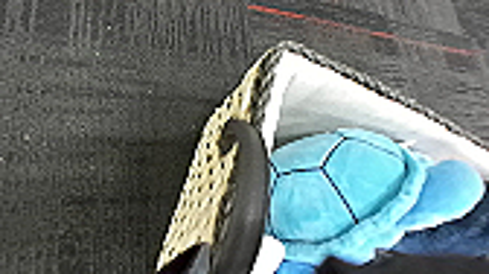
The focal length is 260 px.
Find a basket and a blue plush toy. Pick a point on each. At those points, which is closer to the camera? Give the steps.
Basket: pixel (304, 97), depth ≈ 23.1 cm
Blue plush toy: pixel (359, 190), depth ≈ 18.5 cm
Comparison: 18.5 < 23.1
Closer to the camera: blue plush toy
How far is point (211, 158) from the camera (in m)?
0.247
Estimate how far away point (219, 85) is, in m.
0.368
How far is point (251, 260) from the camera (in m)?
0.098
